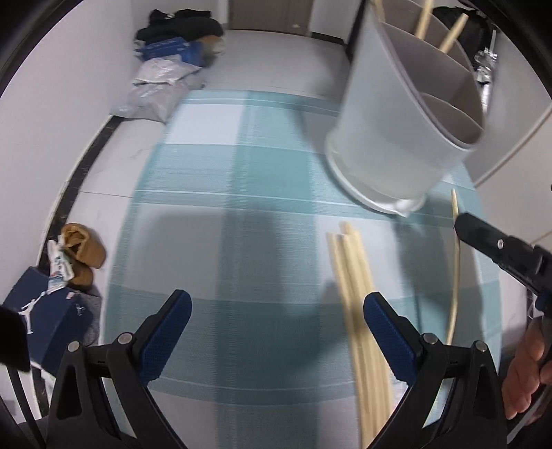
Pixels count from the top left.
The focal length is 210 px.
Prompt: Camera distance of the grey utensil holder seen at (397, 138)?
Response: about 10.2 cm

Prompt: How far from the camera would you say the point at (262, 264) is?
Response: about 14.5 cm

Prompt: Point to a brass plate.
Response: can't see any brass plate

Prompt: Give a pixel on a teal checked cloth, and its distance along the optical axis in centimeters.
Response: (242, 207), 16.0 cm

